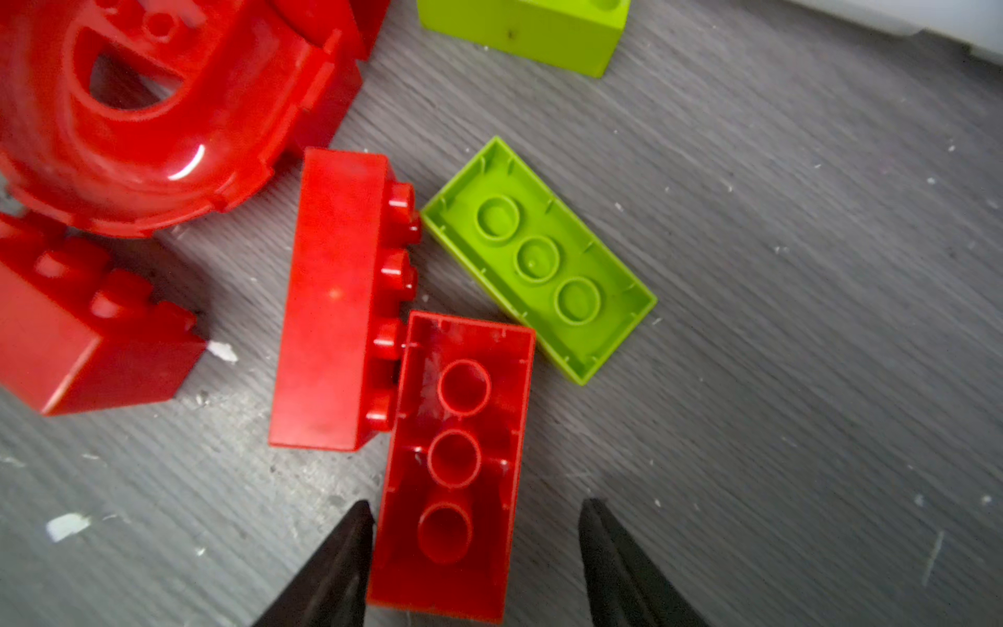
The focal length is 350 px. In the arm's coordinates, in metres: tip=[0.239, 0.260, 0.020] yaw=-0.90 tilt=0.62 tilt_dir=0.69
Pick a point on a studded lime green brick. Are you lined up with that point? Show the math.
Studded lime green brick: at (566, 33)
Going straight down, the gripper lands at: (476, 516)
Error right in the picture: about 0.028 m
Error up in the picture: about 0.130 m
Picture right, in the arm's axes = (cos(yaw), sin(yaw)) = (cos(-0.90), sin(-0.90)) = (0.622, -0.783)
Picture up, in the arm's axes = (-sin(yaw), cos(yaw)) = (0.783, 0.622)
Move = error right * picture right + error up * picture up = 0.028 * (0.622, -0.783) + 0.130 * (0.783, 0.622) = (0.119, 0.059) m
New position = tip + move = (0.239, 0.260) + (0.119, 0.059) = (0.358, 0.319) m
Length of the move = sqrt(0.119^2 + 0.059^2) = 0.133 m
Lined up (within 0.02 m)? 0.133 >= 0.02, so no
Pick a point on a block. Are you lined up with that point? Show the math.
Block: at (451, 484)
Going straight down, the gripper lands at: (476, 516)
Error right in the picture: about -0.006 m
Error up in the picture: about 0.011 m
Picture right, in the arm's axes = (cos(yaw), sin(yaw)) = (cos(-0.90), sin(-0.90)) = (0.622, -0.783)
Picture up, in the arm's axes = (-sin(yaw), cos(yaw)) = (0.783, 0.622)
Move = error right * picture right + error up * picture up = -0.006 * (0.622, -0.783) + 0.011 * (0.783, 0.622) = (0.005, 0.012) m
New position = tip + move = (0.239, 0.260) + (0.005, 0.012) = (0.244, 0.272) m
Length of the move = sqrt(0.005^2 + 0.012^2) = 0.013 m
Lined up (within 0.02 m)? 0.013 < 0.02, so yes
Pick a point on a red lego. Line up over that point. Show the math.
Red lego: at (95, 349)
Going straight down, the gripper lands at: (476, 516)
Error right in the picture: about -0.082 m
Error up in the picture: about 0.041 m
Picture right, in the arm's axes = (cos(yaw), sin(yaw)) = (cos(-0.90), sin(-0.90)) = (0.622, -0.783)
Picture up, in the arm's axes = (-sin(yaw), cos(yaw)) = (0.783, 0.622)
Move = error right * picture right + error up * picture up = -0.082 * (0.622, -0.783) + 0.041 * (0.783, 0.622) = (-0.019, 0.090) m
New position = tip + move = (0.239, 0.260) + (-0.019, 0.090) = (0.220, 0.350) m
Length of the move = sqrt((-0.019)^2 + 0.090^2) = 0.092 m
Lined up to begin with (within 0.02 m)? 0.092 >= 0.02, so no
